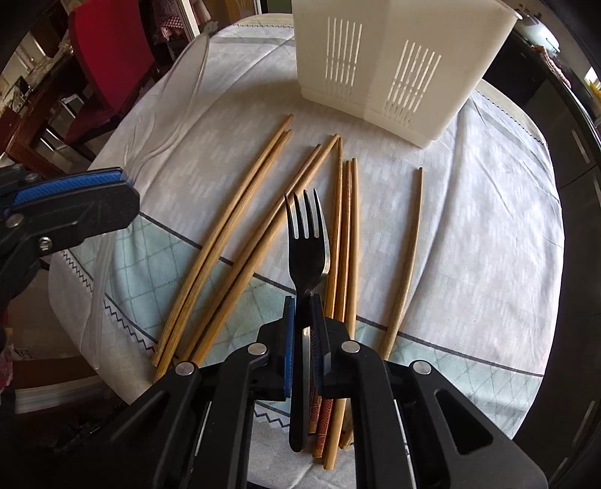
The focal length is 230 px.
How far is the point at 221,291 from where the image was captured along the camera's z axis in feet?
0.469

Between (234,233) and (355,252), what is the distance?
8.2 centimetres

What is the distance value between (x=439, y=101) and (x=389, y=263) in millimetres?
121

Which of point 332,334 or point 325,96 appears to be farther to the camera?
point 325,96

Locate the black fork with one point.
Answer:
[304,240]

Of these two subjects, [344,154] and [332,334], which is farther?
[344,154]

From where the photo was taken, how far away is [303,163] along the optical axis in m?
0.165

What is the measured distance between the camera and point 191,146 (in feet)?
0.576

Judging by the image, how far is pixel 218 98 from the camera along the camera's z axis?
0.190m

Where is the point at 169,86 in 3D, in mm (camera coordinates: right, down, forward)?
(-164, -205, 205)

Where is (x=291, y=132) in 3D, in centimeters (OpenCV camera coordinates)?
(-0.6, -9.4, 17.3)

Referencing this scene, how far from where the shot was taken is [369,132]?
0.171 meters

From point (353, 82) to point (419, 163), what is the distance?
0.084 meters

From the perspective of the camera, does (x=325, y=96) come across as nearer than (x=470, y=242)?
No

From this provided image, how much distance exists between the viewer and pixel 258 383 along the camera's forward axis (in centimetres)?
6.7

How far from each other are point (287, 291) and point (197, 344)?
0.073m

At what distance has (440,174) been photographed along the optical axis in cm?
16.1

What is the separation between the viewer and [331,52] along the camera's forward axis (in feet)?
0.397
